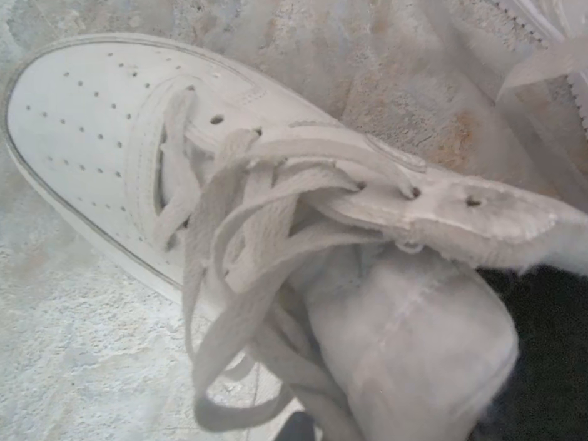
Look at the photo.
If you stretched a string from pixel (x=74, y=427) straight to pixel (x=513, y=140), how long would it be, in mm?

About 246 millimetres apart.

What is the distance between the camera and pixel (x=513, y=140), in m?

It's 0.17 metres away.

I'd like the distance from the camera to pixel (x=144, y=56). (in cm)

About 18 centimetres from the camera.

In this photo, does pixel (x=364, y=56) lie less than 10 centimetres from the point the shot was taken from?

no

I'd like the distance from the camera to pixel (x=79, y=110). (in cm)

It's 18 centimetres away.

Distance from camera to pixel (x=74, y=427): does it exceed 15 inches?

no

